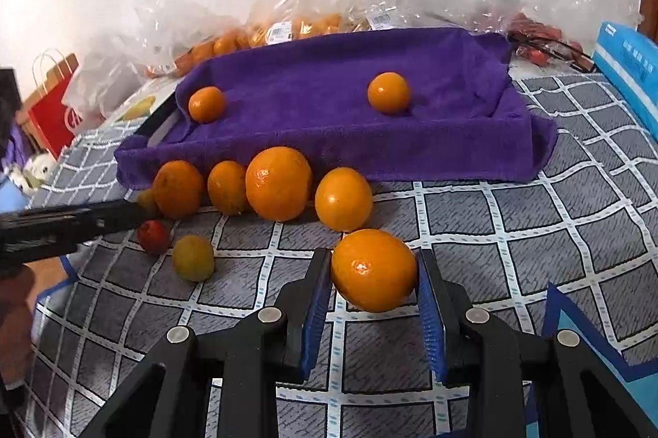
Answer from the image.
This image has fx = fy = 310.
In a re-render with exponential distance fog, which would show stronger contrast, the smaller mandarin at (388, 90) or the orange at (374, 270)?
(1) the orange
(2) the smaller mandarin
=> 1
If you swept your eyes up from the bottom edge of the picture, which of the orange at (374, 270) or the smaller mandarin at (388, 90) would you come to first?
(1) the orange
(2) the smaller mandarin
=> 1
